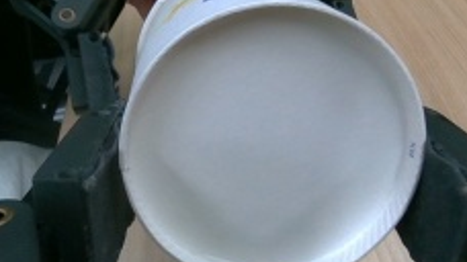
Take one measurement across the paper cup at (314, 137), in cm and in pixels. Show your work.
Actual size ≈ 5.3 cm
Endpoints: (129, 101), (421, 158)
Size in the image = sqrt((421 - 129)^2 + (158 - 101)^2) = 298 px
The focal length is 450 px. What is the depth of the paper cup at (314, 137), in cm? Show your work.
Distance from the camera = focal length * actual size / size in the image = 450 * 5.3 / 298 = 8.0 cm
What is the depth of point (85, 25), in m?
0.143
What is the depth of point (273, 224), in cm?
8.3
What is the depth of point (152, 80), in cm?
7.5
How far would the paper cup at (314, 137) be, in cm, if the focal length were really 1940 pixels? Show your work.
Distance from the camera = focal length * actual size / size in the image = 1940 * 5.3 / 298 = 34.5 cm
